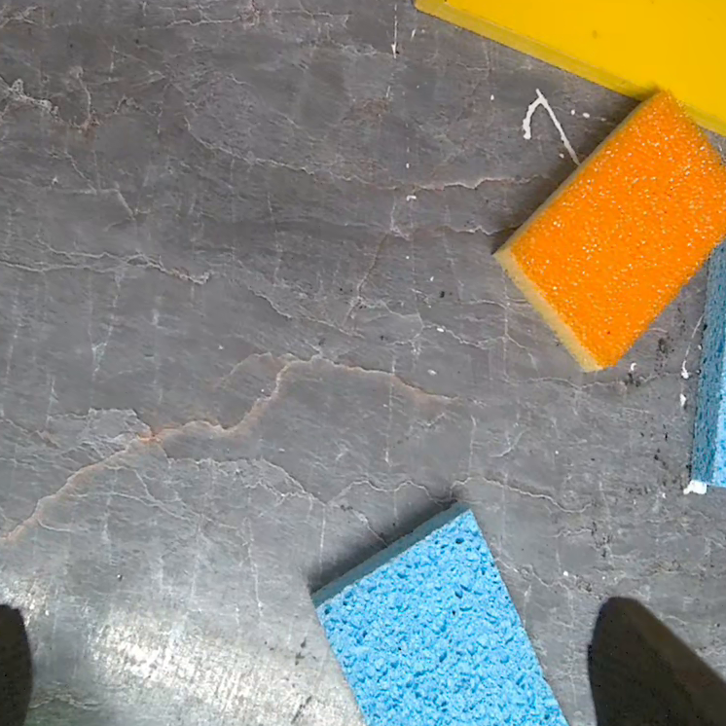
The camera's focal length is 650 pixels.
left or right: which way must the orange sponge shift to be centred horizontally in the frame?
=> left
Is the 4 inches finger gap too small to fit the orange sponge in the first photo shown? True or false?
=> false
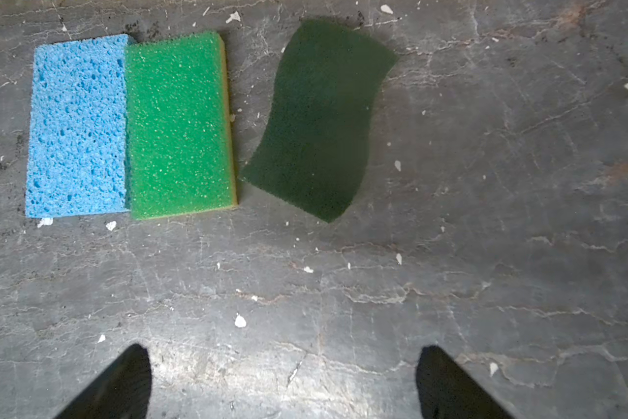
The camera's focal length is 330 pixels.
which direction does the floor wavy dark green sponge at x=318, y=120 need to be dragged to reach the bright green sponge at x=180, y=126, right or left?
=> left
